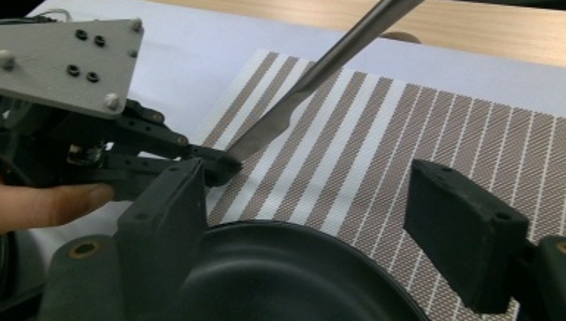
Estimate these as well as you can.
If you measured from the camera, how much farther would the surface at (291, 159) be than the surface at (562, 243) (cm)? A rough figure will do. Don't use digits.
eighteen centimetres
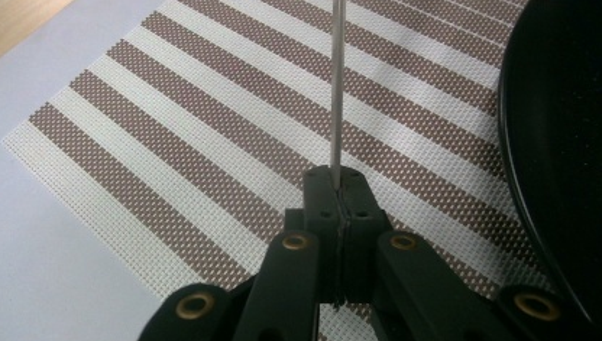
If you measured from the camera, how much farther would the placemat seen at (212, 143) be than the surface at (570, 263) (cm)? A rough figure will do. Don't use digits.
five centimetres
